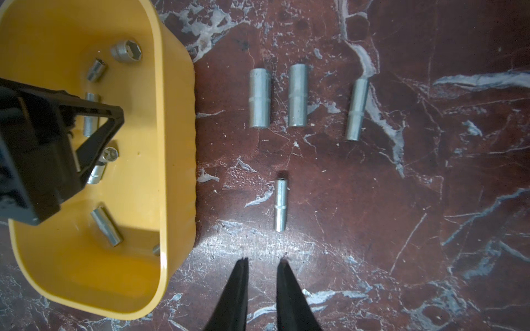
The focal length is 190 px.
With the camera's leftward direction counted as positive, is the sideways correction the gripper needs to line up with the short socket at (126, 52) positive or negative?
positive
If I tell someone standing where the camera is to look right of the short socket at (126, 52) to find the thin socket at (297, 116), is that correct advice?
yes
